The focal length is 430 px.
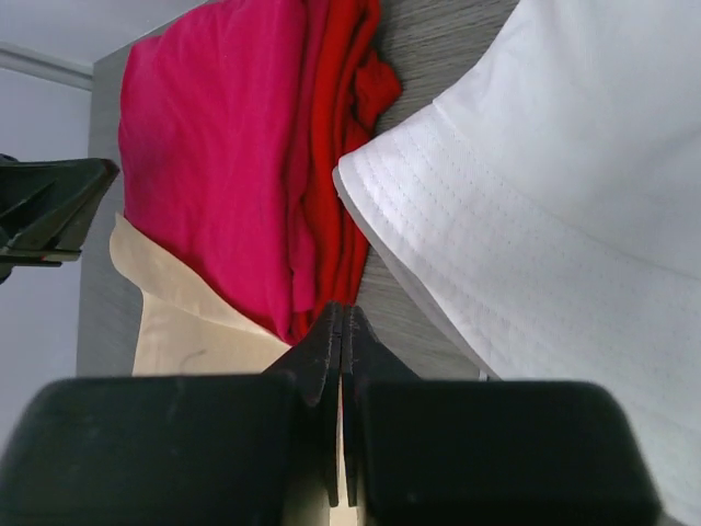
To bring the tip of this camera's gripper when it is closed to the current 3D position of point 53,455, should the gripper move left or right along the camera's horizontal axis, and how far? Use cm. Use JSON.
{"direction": "left", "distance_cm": 1.9}

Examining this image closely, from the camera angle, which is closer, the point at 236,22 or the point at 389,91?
the point at 389,91

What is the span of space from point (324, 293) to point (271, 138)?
88 mm

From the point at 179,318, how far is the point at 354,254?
0.242m

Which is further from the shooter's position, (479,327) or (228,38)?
(228,38)

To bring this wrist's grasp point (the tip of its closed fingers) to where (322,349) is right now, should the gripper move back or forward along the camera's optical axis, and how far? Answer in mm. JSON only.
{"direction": "back", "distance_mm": 50}

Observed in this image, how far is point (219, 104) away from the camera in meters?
0.296

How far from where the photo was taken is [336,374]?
0.287 feet

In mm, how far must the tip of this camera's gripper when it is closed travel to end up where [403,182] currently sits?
60

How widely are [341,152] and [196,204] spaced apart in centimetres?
15.6

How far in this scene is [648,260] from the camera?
0.128 meters

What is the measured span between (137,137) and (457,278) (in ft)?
1.031

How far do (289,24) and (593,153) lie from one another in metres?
0.162

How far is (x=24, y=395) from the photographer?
26.41 inches

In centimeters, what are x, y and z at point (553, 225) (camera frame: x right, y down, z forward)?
(6.8, -1.3, 14.4)

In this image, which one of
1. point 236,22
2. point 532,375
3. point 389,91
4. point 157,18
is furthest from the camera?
point 157,18

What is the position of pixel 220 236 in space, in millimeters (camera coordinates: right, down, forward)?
(-90, -18, 292)

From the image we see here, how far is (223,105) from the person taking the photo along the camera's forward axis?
294 millimetres

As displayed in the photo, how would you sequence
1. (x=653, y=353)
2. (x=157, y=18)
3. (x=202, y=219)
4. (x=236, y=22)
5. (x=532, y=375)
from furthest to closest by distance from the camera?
(x=157, y=18) > (x=202, y=219) > (x=236, y=22) > (x=532, y=375) > (x=653, y=353)

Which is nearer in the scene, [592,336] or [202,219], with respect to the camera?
[592,336]

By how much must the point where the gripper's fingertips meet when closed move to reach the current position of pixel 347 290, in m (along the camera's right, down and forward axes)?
(0.000, -0.002, 0.094)

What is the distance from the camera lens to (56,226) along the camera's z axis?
29.6cm

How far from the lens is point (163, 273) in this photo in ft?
1.159

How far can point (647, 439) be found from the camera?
13.9 centimetres

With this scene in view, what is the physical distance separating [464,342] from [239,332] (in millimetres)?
202

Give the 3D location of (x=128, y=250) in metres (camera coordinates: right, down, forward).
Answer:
(-0.202, -0.011, 0.386)

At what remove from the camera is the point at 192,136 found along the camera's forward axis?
31.9 centimetres
